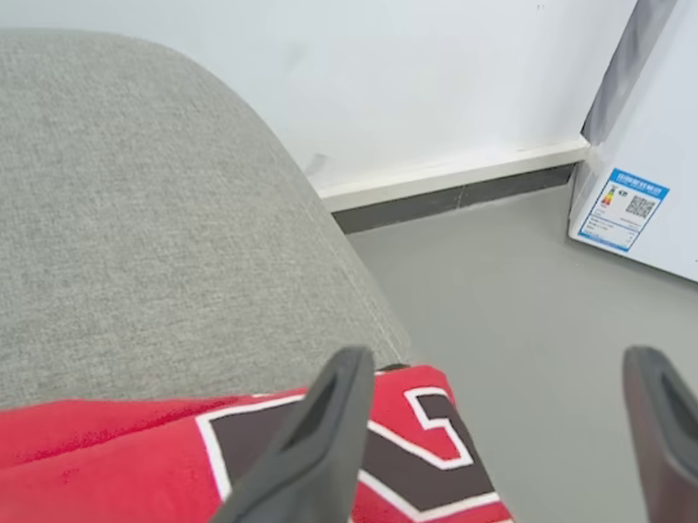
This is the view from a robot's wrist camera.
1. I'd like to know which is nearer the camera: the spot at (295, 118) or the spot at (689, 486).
The spot at (689, 486).
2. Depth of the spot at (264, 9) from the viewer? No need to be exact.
Roughly 527 mm.
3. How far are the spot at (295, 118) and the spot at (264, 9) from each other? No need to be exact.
Roughly 105 mm.
